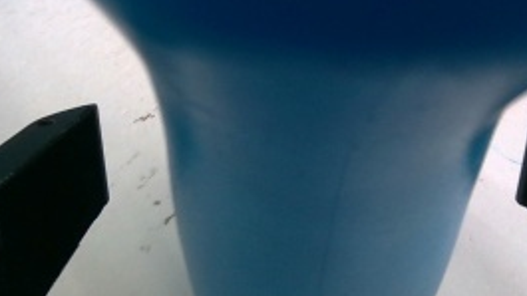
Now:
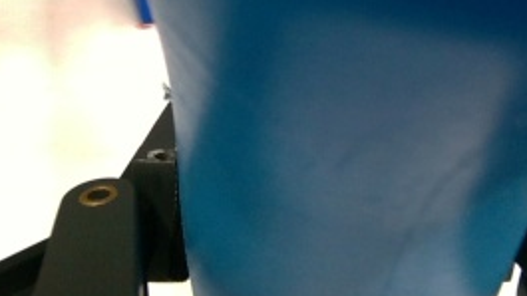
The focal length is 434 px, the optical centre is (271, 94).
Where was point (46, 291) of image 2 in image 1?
on the gripper
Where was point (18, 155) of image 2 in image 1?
out of view
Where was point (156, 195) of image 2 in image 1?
on the gripper
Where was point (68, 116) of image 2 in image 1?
out of view
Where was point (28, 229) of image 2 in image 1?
out of view
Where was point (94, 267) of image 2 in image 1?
on the gripper
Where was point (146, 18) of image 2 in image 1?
out of view
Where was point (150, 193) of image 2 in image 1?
on the gripper
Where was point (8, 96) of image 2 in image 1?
out of view
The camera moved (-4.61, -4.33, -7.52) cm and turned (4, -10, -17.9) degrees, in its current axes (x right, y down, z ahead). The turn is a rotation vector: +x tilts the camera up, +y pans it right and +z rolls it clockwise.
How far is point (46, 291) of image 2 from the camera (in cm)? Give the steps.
Match in image 1: it moves with the camera, so can't triangulate
Depth by eye ≈ 5.5 cm
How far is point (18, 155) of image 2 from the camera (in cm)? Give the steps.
Match in image 1: out of view, so can't triangulate
Depth by eye ≈ 27.7 cm
